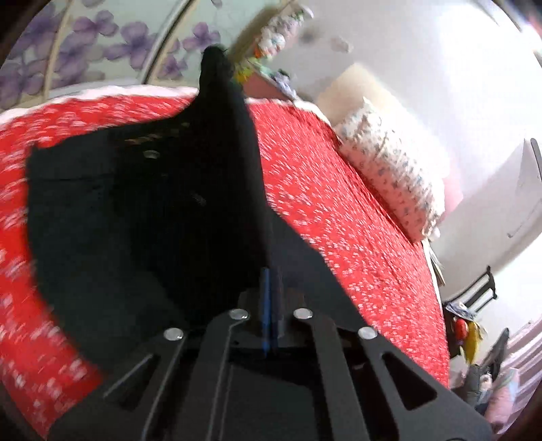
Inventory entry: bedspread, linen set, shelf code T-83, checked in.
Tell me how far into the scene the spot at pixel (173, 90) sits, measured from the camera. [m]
0.354 m
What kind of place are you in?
I'm in what looks like a bedroom, over a bed.
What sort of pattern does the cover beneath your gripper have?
Small pale flowers or sprigs
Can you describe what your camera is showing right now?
My black gripper is in front of a bed with a red patterned cover, with a pale pillow on it and a light wall behind.
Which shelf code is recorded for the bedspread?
T-83
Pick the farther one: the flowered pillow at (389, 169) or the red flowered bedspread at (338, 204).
The flowered pillow
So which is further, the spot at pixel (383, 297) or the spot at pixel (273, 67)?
The spot at pixel (273, 67)
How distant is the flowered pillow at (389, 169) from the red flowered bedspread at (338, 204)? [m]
0.537 m
